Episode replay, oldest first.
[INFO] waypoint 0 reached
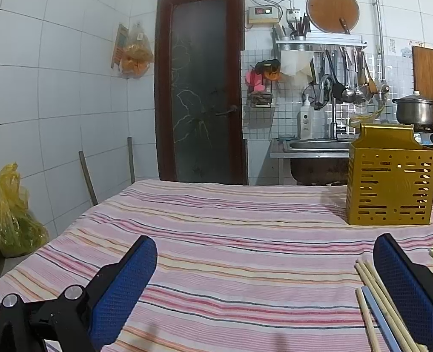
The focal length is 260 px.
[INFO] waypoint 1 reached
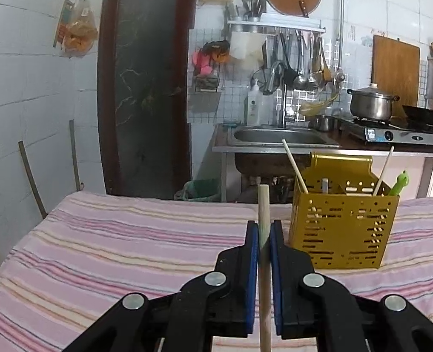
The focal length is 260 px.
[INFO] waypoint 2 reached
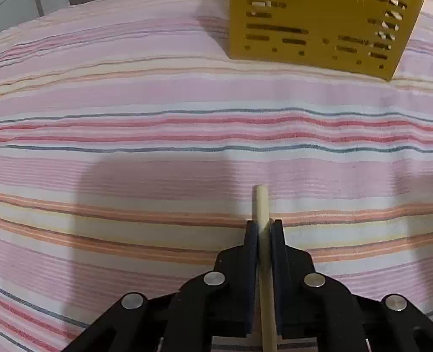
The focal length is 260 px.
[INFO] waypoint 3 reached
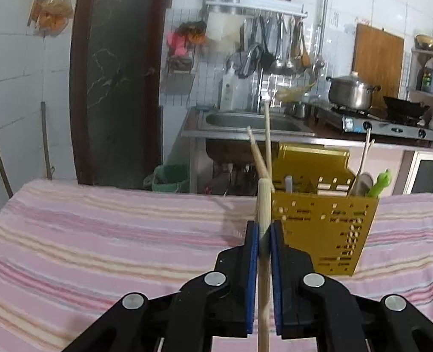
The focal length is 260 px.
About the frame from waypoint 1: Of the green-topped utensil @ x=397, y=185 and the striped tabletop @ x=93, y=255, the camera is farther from the striped tabletop.
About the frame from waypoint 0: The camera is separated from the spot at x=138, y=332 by 20.4cm.
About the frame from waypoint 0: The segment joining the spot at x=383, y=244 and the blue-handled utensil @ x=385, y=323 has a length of 15.7cm.
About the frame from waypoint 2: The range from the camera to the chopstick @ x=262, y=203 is 12.7cm.
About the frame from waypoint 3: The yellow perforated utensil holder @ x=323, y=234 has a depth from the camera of 30.6cm.
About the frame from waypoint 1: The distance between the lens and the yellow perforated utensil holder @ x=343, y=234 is 33.9cm.
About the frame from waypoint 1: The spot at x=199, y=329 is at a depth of 6.0cm.
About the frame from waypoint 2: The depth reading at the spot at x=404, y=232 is 11.6cm.
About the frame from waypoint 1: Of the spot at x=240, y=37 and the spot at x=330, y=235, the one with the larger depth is the spot at x=240, y=37.
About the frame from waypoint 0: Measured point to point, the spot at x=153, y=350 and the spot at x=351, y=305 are 18.8cm apart.
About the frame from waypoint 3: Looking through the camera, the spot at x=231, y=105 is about 148.3cm away.
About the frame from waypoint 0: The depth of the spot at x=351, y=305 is 21.0cm.
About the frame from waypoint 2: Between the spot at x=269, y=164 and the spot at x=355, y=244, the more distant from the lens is the spot at x=269, y=164.
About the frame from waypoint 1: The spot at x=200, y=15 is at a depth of 139.4cm.
